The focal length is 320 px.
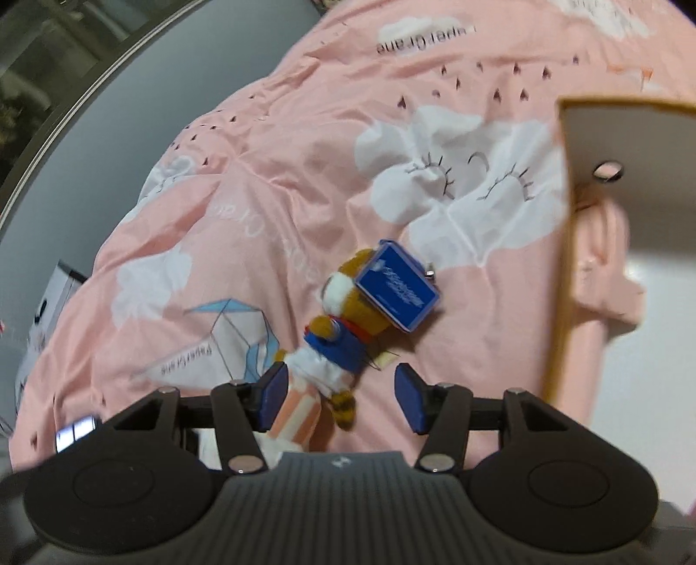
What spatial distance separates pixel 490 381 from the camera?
19.7 centimetres

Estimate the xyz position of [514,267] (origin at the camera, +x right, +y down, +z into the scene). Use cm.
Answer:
(12.7, -1.9, 21.7)

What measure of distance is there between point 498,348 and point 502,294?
1.60 inches

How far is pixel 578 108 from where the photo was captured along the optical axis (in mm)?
120

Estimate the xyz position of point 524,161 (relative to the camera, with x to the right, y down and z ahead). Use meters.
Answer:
(0.157, -0.114, 0.234)

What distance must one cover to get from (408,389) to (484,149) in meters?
0.251

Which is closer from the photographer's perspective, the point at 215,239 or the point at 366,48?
the point at 215,239

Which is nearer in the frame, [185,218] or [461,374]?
[461,374]

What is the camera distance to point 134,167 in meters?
1.059

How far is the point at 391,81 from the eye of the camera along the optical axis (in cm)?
30.9

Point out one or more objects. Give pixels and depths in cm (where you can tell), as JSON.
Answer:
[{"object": "box", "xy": [609, 130]}, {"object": "little orange toy", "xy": [348, 313], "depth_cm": 22.2}]

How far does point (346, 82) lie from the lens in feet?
1.278

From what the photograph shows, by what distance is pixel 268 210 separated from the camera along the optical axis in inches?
11.27

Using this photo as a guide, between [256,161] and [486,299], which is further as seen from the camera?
[256,161]

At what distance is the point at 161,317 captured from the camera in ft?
0.808

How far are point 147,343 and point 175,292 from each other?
0.163ft

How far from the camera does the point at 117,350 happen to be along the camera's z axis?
232mm

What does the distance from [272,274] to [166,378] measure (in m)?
0.123
